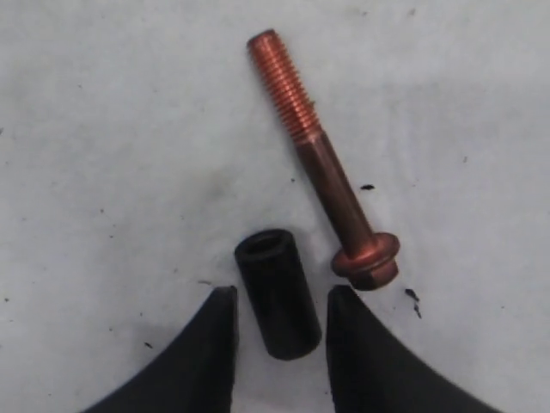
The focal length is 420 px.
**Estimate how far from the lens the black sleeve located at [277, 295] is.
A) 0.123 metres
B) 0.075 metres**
A

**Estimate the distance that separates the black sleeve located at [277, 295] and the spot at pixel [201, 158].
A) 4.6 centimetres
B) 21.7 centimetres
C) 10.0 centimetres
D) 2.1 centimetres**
A

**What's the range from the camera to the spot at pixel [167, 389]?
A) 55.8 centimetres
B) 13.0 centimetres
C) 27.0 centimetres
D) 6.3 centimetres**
D

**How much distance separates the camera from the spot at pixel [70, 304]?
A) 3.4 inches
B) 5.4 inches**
B

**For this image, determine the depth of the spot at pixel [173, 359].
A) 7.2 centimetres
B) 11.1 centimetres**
A

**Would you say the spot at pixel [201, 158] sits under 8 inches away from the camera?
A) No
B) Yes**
B

